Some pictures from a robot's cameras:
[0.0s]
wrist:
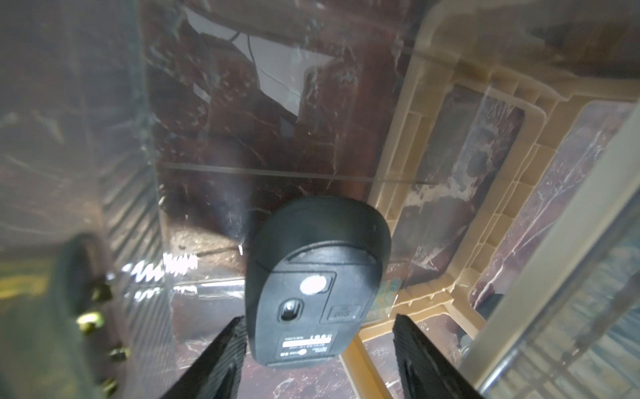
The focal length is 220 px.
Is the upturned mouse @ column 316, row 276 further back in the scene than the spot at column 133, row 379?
No
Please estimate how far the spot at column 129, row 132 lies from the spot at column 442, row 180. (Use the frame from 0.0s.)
Roughly 18.1 cm
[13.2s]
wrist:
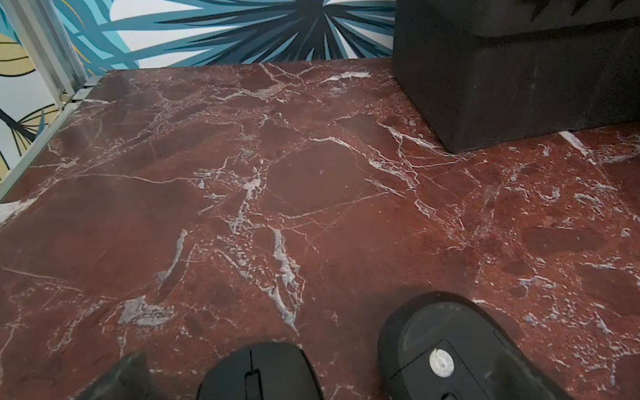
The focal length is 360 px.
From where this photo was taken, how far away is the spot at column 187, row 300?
Roughly 21.8 cm
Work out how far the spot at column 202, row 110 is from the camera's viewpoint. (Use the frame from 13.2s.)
Roughly 35.2 cm
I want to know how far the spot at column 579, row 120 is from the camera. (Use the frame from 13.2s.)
Roughly 29.4 cm
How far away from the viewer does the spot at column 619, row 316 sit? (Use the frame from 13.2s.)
Roughly 20.4 cm
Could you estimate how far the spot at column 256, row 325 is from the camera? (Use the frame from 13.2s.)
Roughly 20.7 cm
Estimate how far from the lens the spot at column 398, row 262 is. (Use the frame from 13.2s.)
Roughly 23.0 cm
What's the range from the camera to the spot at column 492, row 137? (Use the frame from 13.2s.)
Roughly 28.3 cm
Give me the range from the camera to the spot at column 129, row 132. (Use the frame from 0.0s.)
Roughly 7.9 cm
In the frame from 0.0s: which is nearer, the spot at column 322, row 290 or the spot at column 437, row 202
The spot at column 322, row 290
